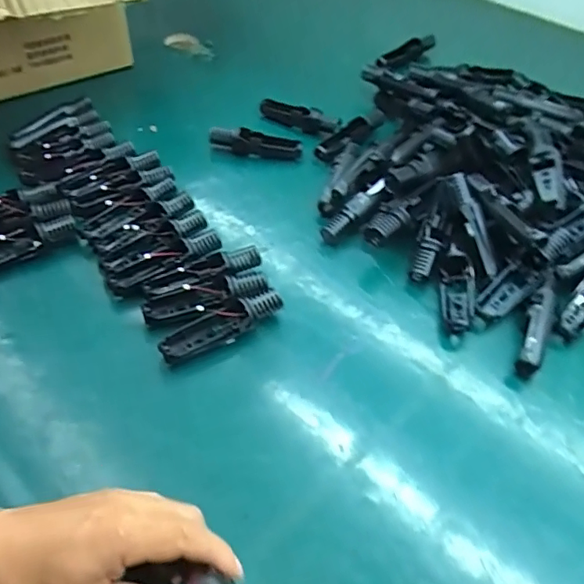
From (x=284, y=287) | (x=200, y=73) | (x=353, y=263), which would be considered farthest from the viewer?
(x=200, y=73)

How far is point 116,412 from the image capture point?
0.458 metres

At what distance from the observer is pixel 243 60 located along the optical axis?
106.7 centimetres

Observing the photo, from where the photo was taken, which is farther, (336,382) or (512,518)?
(336,382)

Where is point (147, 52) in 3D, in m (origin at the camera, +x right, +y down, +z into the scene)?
(-0.257, -0.425, 0.952)

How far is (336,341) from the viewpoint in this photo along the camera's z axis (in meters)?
0.507

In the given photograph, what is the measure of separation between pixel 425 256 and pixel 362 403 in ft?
0.604

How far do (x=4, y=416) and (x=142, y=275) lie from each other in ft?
0.585

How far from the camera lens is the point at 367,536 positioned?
0.389m

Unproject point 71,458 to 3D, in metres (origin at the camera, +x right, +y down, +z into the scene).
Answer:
(-0.180, 0.136, 0.429)

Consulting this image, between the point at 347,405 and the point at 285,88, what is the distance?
950 mm

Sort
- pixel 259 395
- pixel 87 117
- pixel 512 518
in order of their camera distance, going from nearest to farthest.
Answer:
pixel 512 518, pixel 259 395, pixel 87 117

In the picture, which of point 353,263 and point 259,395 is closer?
point 259,395

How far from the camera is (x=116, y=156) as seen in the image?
2.134 ft

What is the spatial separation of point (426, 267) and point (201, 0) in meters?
0.574

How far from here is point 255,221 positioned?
2.035ft

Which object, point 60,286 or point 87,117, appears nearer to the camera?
point 60,286

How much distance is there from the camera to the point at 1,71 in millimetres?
744

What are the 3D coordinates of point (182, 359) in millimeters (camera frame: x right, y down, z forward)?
(-101, 62, 485)

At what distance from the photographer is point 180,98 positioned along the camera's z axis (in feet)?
3.697

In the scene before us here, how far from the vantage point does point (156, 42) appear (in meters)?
0.925

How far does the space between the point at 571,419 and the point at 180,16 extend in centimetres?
77.7

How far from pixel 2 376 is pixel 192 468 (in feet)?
0.669
